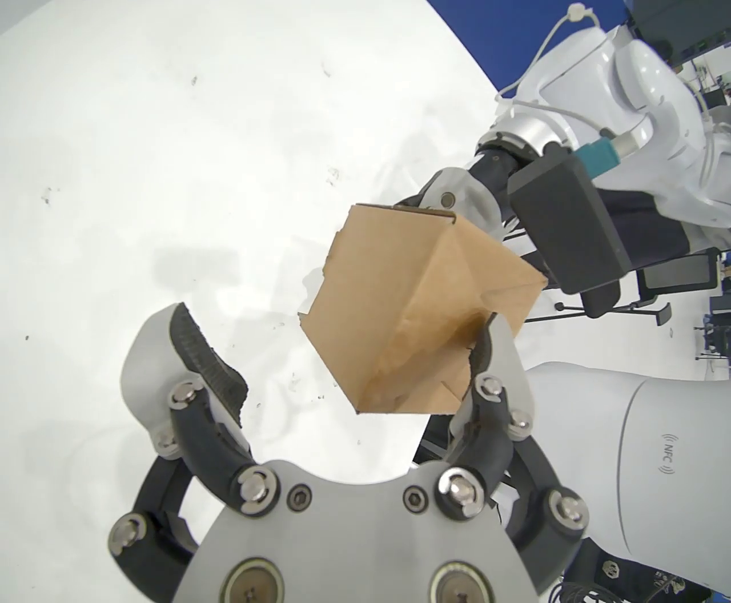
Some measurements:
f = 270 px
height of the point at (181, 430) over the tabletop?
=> 20.6 cm
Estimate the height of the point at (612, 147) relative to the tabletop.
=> 25.2 cm
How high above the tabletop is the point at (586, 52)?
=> 22.5 cm
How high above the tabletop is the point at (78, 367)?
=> 0.0 cm
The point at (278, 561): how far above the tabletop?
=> 23.9 cm
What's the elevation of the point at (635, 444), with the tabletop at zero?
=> 18.8 cm
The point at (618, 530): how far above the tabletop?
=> 17.9 cm
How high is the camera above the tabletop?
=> 29.0 cm
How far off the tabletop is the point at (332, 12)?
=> 0.0 cm
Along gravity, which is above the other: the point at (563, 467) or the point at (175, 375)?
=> the point at (175, 375)
